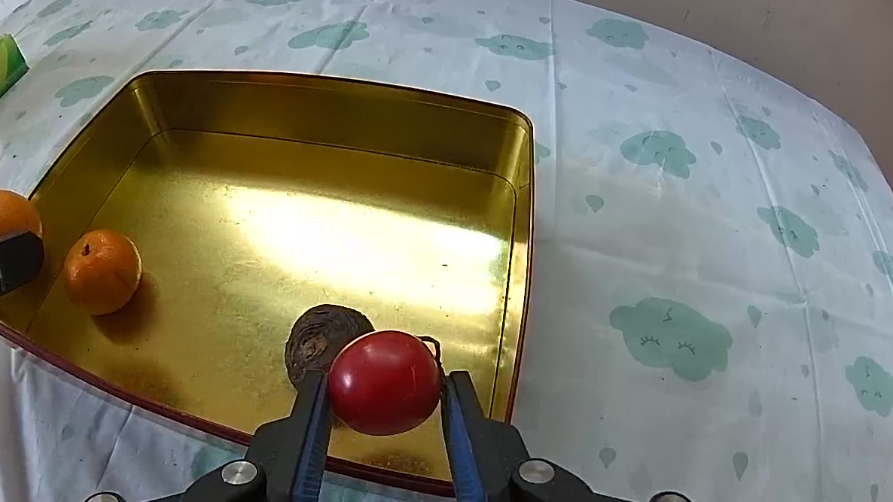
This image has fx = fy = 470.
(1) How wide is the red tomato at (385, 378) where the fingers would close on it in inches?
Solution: I'd say 1.1 inches.
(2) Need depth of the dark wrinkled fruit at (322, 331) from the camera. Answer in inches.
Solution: Depth: 6.8 inches.
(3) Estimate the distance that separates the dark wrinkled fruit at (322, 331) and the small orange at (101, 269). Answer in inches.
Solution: That's roughly 4.3 inches.
